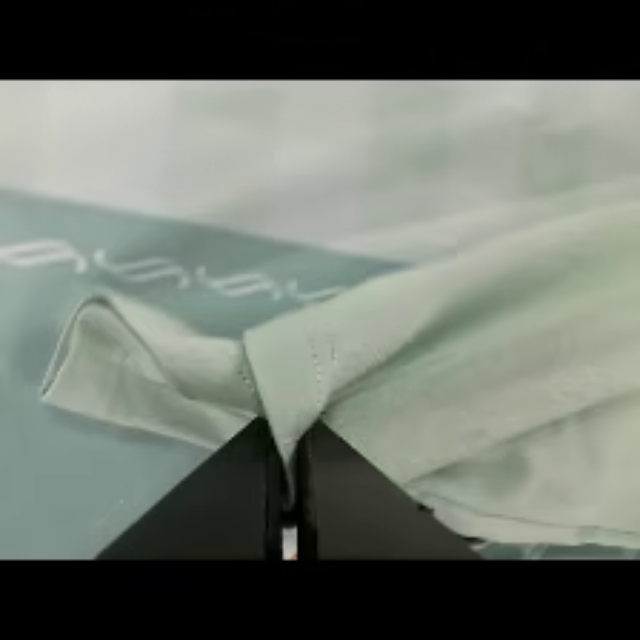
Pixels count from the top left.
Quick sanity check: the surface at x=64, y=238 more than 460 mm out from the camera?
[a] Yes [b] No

[b]

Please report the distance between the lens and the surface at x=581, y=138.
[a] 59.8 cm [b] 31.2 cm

[b]

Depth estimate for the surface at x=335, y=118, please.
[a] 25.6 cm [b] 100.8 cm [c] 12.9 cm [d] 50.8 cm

[a]

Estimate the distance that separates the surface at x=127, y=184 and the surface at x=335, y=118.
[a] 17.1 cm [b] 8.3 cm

[b]

